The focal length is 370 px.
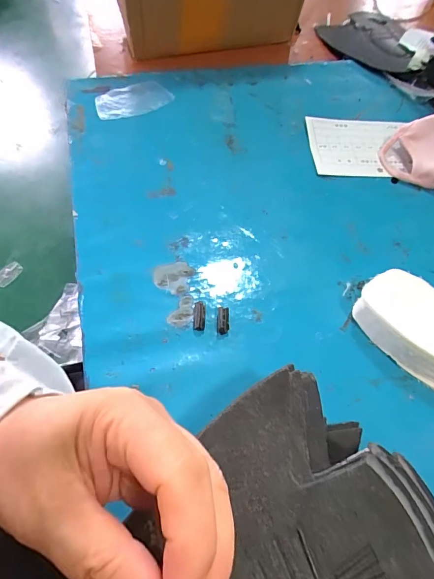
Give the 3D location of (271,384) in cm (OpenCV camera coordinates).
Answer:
(3.3, 5.7, 22.5)

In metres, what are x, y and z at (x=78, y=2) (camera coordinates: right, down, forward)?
(-0.637, -1.323, 1.723)

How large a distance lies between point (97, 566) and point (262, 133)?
1.337 ft

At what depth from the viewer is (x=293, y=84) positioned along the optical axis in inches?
18.33

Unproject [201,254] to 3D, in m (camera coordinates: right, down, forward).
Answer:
(-0.014, -0.033, 0.347)

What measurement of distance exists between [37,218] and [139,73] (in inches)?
39.78

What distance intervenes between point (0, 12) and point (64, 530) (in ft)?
9.353

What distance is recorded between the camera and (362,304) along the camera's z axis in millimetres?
304

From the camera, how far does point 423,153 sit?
0.396 meters

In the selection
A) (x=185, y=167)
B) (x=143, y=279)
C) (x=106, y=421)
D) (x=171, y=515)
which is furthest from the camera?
(x=185, y=167)

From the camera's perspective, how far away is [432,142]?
399mm

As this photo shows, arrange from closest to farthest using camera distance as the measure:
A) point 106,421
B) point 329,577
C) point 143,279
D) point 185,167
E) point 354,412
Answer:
point 106,421, point 329,577, point 354,412, point 143,279, point 185,167

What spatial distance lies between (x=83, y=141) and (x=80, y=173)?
0.049 meters

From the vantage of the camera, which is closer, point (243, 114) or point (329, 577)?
point (329, 577)

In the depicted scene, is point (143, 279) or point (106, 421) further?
point (143, 279)

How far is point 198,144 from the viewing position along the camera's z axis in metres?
0.409

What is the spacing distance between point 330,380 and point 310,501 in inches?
4.50

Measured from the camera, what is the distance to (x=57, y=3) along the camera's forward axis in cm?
191.6

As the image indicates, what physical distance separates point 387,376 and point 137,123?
372 mm

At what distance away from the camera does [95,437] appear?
14.5 centimetres

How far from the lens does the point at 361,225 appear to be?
37.4 cm

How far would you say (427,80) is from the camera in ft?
1.500

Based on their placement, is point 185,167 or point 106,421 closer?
point 106,421
